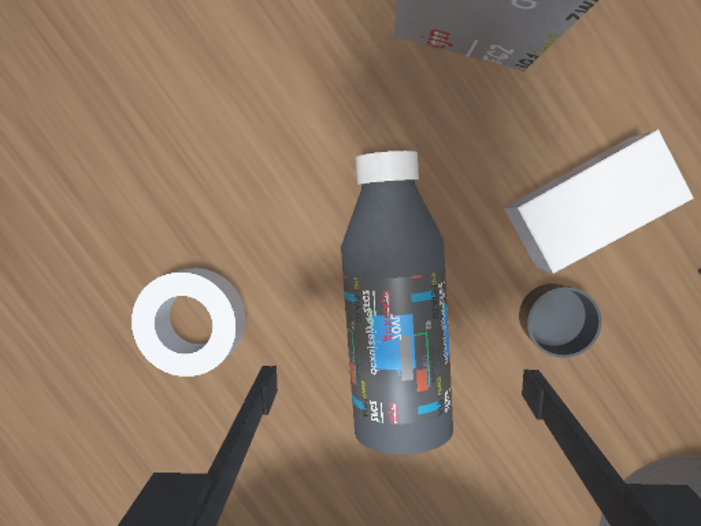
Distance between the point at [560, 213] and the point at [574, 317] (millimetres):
63 millimeters
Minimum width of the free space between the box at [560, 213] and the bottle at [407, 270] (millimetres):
38 millimeters
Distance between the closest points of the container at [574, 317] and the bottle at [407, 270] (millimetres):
41 millimeters
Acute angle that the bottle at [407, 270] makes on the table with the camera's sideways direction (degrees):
86°
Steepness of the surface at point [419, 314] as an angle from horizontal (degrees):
24°
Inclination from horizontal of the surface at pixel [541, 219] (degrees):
0°
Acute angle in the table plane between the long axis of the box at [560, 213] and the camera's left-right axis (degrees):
30°
